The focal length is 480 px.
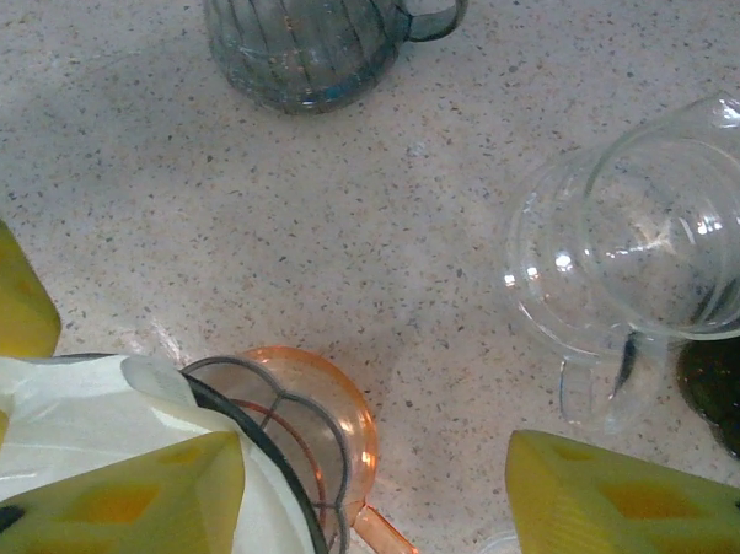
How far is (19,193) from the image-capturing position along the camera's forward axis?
0.283 meters

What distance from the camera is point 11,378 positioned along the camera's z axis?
0.094 meters

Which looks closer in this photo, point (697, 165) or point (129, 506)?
point (129, 506)

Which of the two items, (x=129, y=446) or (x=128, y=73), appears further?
(x=128, y=73)

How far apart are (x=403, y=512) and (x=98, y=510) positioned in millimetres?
209

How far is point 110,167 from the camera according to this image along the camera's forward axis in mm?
280

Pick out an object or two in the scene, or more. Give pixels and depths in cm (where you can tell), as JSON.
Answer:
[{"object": "clear glass pitcher", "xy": [661, 222]}, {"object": "grey ribbed glass mug", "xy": [298, 33]}, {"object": "pale sheet", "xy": [82, 413], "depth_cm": 9.7}, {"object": "orange cup", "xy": [341, 405], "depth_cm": 25.4}]

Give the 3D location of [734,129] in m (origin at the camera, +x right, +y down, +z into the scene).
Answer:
(0.193, -0.078, 0.254)

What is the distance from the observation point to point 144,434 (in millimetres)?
99

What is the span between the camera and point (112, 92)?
284mm

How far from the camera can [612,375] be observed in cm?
24.9

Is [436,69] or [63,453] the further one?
[436,69]

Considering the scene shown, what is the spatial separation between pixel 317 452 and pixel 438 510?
0.381 ft

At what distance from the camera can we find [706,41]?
0.260m

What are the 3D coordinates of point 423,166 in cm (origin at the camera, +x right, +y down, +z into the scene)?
(2.9, -6.1, 26.6)

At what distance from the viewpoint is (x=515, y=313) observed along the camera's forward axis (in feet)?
0.836

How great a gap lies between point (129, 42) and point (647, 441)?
0.367 metres

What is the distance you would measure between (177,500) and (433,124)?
24.1cm
